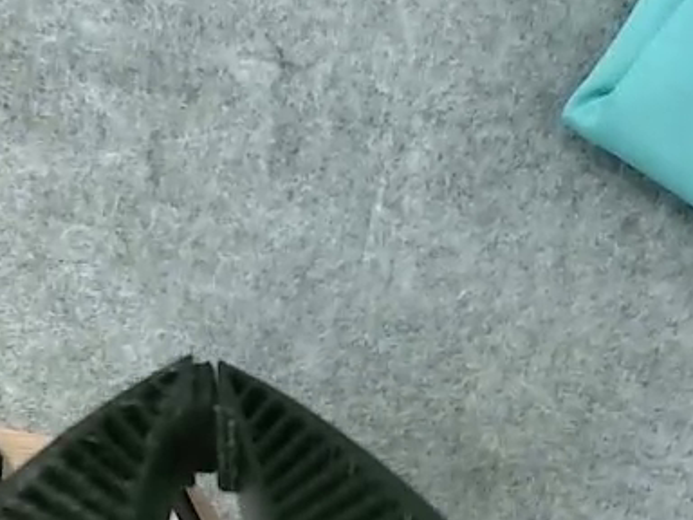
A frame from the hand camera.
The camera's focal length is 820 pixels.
Q1. Tell me the distance from the viewpoint to point column 551, row 427. In centimetres, please.
A1. 25.5 cm, roughly.

Q2. How far away does point column 334, row 76 sit from the point where this was shot? In centimetres, please.
A2. Point column 334, row 76 sits about 21.4 cm away.

Q3. what depth is point column 165, row 325 at
In centimetres, please.
A3. Maybe 22.8 cm.

Q4. distance from camera to point column 383, row 76? In centimetres, please.
A4. Maybe 21.6 cm.

Q5. From point column 551, row 427, how far is point column 165, row 325? In centimetres, please.
A5. Looks like 12.0 cm.

Q6. Please estimate how far point column 504, row 286 lies from point column 150, row 352. In centimetres, please.
A6. It comes to 10.3 cm.

